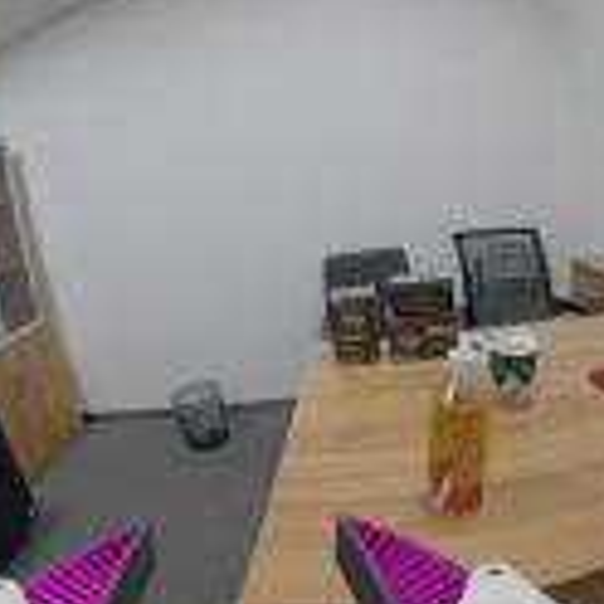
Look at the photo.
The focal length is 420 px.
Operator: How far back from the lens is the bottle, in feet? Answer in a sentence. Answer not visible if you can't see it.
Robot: From the viewpoint of this photo, the bottle is 1.3 ft away.
